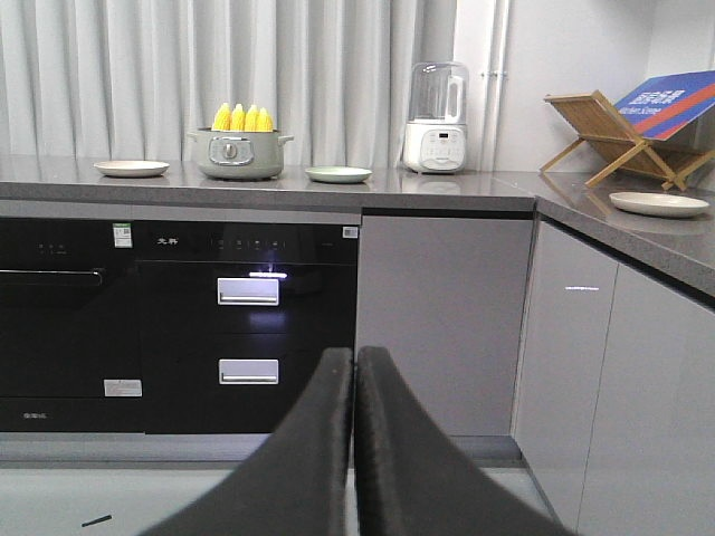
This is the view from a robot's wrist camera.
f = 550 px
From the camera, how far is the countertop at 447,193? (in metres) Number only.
1.47

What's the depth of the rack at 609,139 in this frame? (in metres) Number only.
1.71

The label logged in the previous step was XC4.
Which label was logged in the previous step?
The label logged was XC4.

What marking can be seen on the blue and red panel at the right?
It has white lettering printed on it.

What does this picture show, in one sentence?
It shows a kitchen-like scene with a dark counter above grey and black cabinet fronts, holding a pot, a blender-like appliance, shallow dishes and a wooden rack.

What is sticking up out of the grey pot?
Yellow objects that look like corn cobs are sticking up out of the pot.

